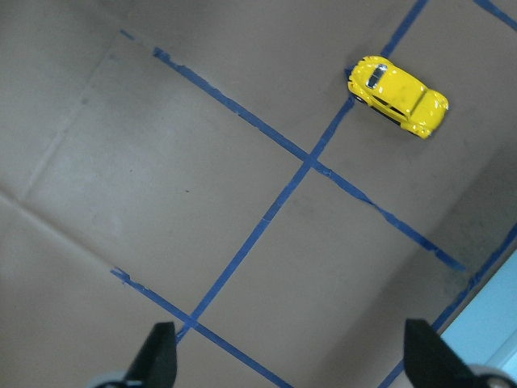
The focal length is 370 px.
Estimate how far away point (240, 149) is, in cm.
42.3
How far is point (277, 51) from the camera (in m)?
0.405
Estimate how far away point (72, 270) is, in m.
0.451
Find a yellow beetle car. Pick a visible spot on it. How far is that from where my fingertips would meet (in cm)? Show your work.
Where the fingertips would meet: at (288, 331), depth ≈ 16.0 cm
Yellow beetle car: at (381, 85), depth ≈ 37.5 cm
Forward = object depth - fingertip depth = 37.5 - 16.0 = 21.5 cm
Right of the fingertips ≈ 10.8 cm
Down from the fingertips ≈ -16.7 cm
Straight-line distance = sqrt(forward^2 + right^2 + down^2) = sqrt(21.5^2 + 10.8^2 + (-16.7)^2) = 29.3 cm
